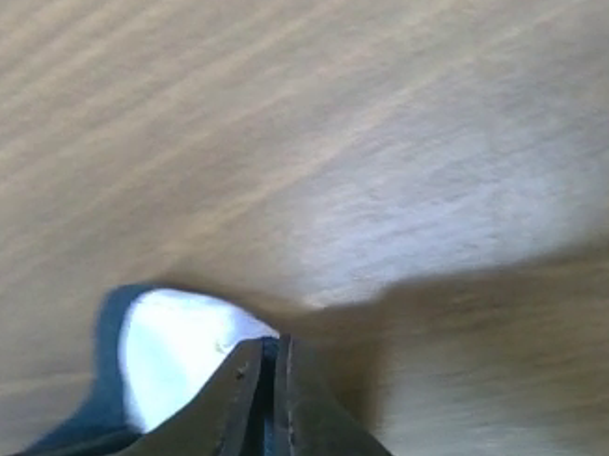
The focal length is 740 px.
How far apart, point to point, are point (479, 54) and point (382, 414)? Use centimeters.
8.1

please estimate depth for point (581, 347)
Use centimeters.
14.2

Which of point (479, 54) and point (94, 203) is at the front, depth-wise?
point (479, 54)

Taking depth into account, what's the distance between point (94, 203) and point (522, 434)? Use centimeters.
12.7

